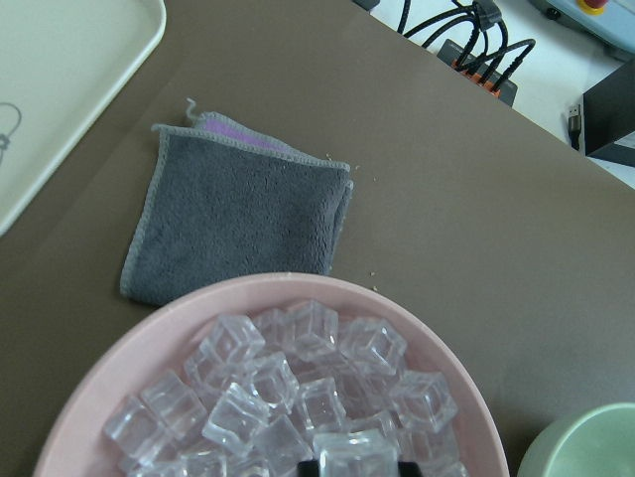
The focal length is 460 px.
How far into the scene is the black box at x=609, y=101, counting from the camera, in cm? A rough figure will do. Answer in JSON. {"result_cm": 49}
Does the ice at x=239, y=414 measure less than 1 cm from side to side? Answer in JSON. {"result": false}
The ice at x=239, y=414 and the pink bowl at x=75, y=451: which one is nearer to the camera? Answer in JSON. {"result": "pink bowl"}
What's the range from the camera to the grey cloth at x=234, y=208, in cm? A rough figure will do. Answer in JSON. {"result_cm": 30}
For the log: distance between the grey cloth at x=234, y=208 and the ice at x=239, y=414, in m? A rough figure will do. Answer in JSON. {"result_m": 0.13}
